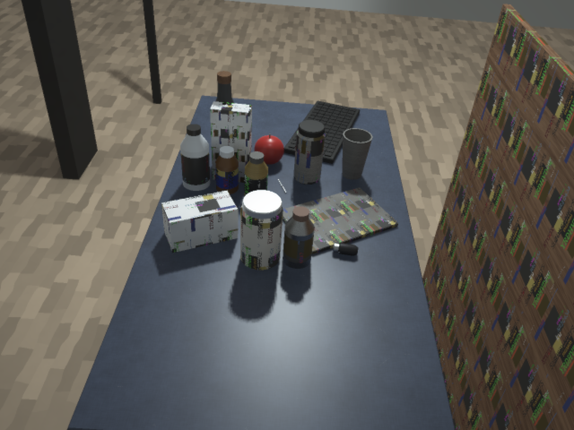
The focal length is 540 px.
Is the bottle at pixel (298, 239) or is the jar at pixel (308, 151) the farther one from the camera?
The jar.
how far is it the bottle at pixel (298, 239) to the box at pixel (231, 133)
13in.
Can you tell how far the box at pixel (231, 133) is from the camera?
46in.
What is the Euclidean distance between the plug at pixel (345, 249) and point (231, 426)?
16in.
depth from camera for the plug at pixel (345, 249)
41in.
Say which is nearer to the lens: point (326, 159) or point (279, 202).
Point (279, 202).
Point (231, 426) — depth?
30in.
